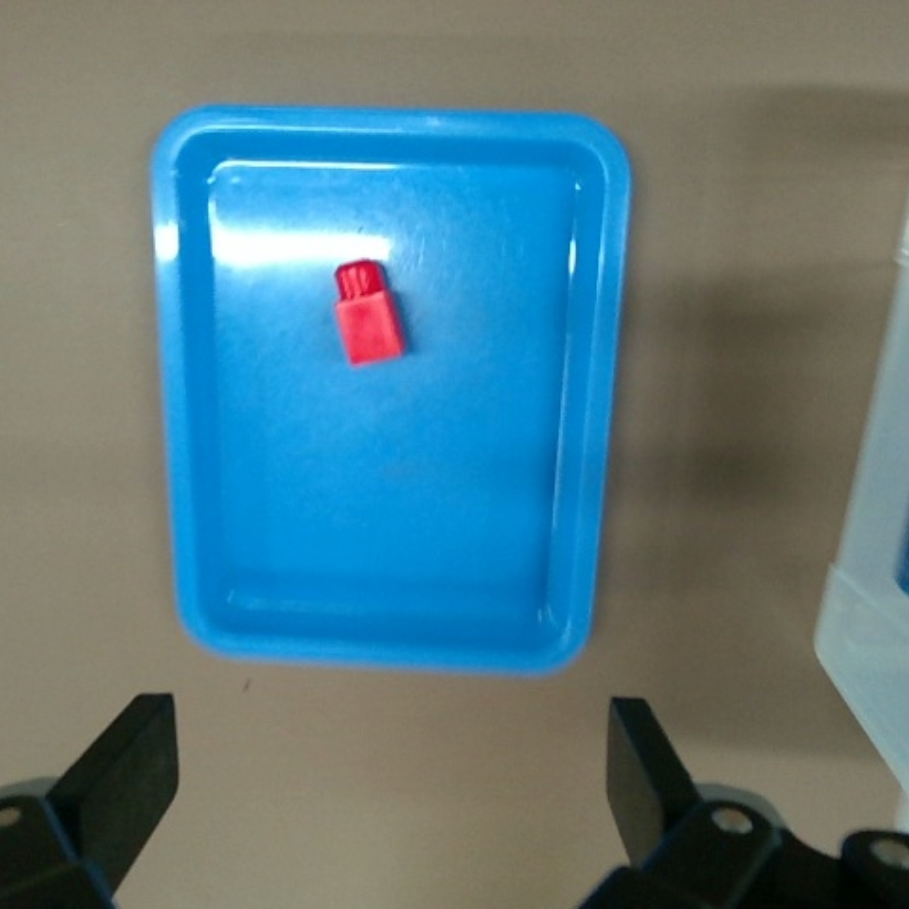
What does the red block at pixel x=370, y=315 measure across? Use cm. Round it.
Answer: Around 3 cm
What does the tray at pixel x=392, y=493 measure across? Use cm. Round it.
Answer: Around 27 cm
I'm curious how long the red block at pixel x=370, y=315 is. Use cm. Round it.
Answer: Around 6 cm
